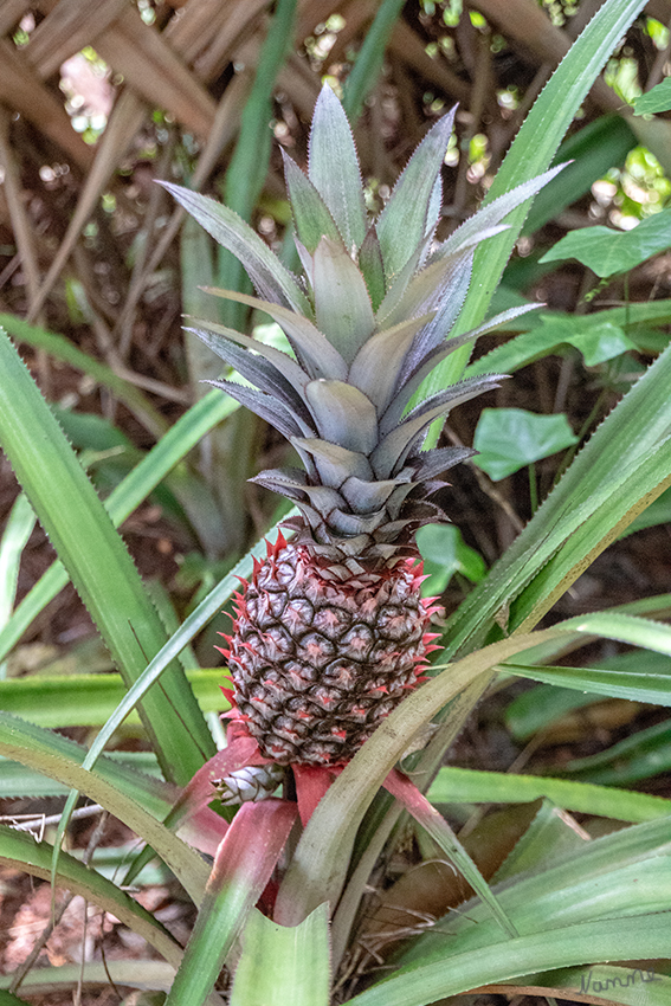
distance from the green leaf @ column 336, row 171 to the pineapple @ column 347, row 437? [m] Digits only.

0.13

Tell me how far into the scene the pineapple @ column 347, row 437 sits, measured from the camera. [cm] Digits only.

43

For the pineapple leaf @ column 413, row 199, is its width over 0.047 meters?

No.

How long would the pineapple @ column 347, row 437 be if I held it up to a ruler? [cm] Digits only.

32

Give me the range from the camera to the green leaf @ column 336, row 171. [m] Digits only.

0.44

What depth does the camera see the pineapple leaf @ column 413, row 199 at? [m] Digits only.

0.44

